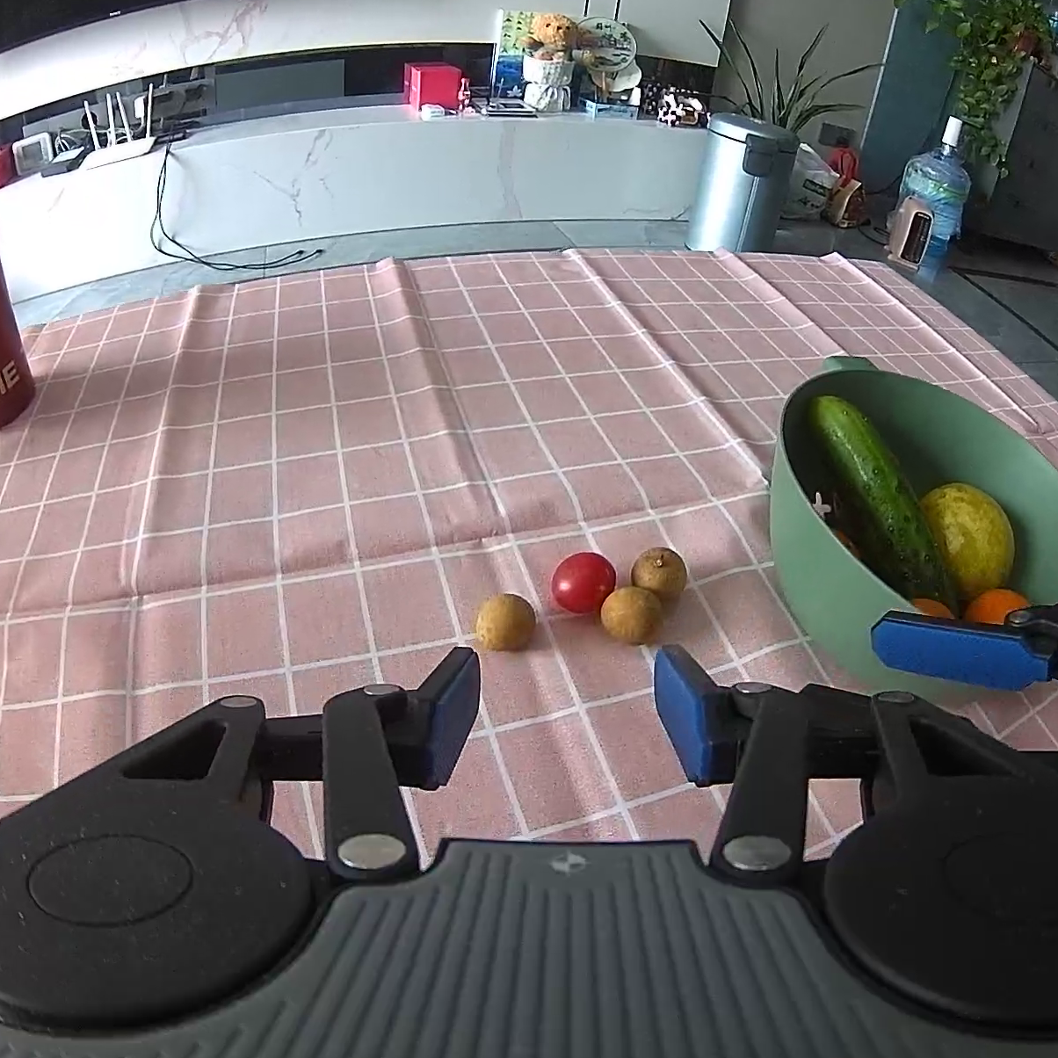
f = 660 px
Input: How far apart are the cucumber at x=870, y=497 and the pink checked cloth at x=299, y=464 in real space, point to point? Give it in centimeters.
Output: about 29.8cm
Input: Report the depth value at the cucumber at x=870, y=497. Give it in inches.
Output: about 11.4in
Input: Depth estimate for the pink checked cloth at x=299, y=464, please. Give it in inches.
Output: about 13.4in
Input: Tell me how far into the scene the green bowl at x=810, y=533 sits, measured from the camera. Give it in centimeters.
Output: about 24.8cm
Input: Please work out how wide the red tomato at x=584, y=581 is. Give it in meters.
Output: about 0.026m
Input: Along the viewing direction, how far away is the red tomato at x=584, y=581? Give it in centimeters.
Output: about 28.3cm
